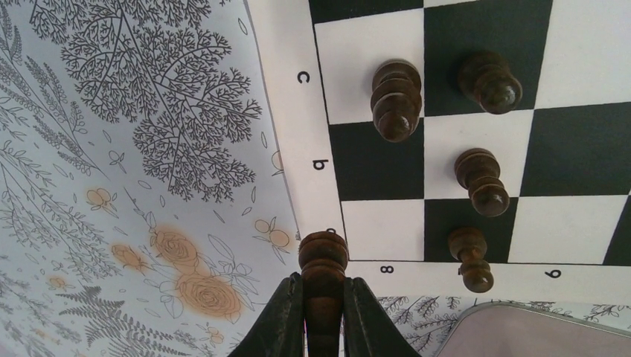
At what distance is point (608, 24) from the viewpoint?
0.096 meters

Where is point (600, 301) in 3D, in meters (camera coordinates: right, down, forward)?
(0.133, 0.058, 0.149)

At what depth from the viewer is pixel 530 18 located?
0.324ft

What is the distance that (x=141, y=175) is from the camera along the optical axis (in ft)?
0.540

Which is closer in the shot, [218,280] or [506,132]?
[506,132]

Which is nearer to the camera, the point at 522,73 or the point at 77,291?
the point at 522,73

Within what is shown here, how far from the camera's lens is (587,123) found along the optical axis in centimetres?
11.1

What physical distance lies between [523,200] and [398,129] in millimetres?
83

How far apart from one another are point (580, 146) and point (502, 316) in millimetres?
93

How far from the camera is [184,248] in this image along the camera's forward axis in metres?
0.187

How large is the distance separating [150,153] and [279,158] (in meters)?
0.065

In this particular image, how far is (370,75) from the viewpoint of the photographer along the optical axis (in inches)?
4.61

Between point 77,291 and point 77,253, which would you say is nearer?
point 77,253

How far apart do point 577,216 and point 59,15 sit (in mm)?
225

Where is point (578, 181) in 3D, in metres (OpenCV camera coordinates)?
(0.100, 0.001, 0.122)

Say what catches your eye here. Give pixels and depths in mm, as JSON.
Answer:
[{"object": "metal tray", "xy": [536, 335], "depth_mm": 156}]

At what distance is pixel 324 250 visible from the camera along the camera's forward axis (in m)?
0.107

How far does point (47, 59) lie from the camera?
0.140 metres
